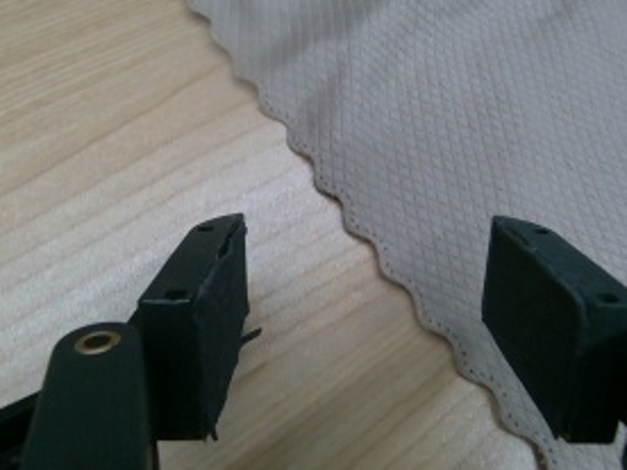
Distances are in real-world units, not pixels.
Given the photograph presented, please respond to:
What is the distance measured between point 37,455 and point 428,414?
0.258 ft

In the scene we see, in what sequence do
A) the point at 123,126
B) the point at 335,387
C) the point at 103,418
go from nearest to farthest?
the point at 103,418 < the point at 335,387 < the point at 123,126

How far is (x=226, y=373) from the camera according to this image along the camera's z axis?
0.08 m

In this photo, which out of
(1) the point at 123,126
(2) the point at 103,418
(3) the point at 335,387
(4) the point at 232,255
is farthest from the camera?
(1) the point at 123,126

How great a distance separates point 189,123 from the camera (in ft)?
0.43

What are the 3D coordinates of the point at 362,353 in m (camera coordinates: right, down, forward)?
(0.011, 0.026, 0.110)

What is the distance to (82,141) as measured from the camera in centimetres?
12.7

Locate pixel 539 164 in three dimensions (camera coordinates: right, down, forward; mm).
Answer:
(62, -19, 133)

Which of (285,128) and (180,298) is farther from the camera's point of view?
(285,128)

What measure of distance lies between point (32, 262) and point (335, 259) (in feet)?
0.23

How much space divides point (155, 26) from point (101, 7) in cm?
1.8

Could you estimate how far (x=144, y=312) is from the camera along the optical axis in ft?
0.23

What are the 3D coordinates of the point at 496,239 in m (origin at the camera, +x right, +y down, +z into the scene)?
(0.035, 0.001, 0.093)

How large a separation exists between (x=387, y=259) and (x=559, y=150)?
6.1 cm

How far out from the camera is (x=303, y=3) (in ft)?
0.50

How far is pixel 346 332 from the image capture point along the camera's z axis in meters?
0.11

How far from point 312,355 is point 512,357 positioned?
4.1 cm

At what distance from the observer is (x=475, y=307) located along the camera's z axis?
4.58 inches

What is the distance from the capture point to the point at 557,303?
7.5 centimetres

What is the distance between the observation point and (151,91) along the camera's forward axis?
0.13 m

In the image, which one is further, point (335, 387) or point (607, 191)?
point (607, 191)

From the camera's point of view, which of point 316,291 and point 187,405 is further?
point 316,291

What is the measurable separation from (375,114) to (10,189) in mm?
95
